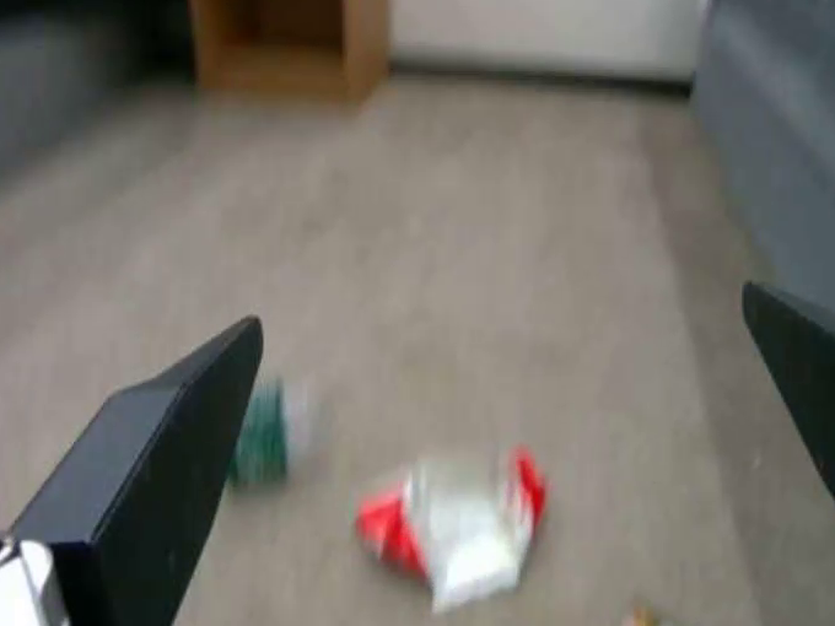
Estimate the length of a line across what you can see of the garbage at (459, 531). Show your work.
Actual size ≈ 12.3 cm
Edges: (434, 458), (481, 597)
Size in the image = √((481 - 434)² + (597 - 458)²) = 147 px
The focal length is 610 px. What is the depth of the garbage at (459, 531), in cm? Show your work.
Depth = focal length × actual size / size in the image = 610 × 12.3 / 147 = 51.0 cm
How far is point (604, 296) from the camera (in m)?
0.810
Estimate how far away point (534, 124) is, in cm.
140.2
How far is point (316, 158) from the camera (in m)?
1.188
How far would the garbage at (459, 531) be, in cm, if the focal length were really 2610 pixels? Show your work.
Depth = focal length × actual size / size in the image = 2610 × 12.3 / 147 = 218.4 cm
